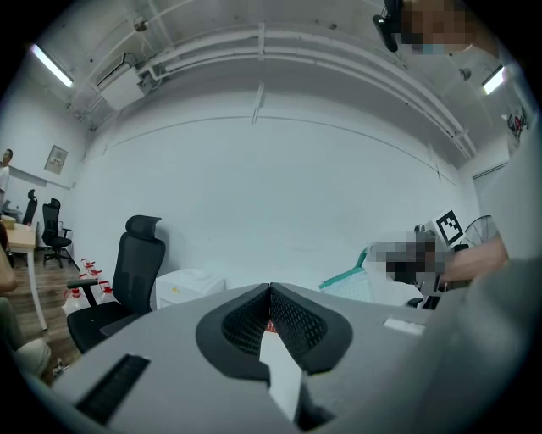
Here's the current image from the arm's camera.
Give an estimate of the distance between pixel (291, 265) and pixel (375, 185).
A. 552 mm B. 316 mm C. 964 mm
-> C
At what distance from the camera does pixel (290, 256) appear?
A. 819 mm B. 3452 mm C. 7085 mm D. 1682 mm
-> A
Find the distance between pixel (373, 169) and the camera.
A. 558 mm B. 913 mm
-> B
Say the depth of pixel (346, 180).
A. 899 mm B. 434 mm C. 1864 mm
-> A
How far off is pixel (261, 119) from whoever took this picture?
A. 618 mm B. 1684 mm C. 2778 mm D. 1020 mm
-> D
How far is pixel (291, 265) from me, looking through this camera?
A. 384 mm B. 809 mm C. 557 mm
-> B
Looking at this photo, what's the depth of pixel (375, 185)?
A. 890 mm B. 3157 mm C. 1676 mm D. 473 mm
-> A
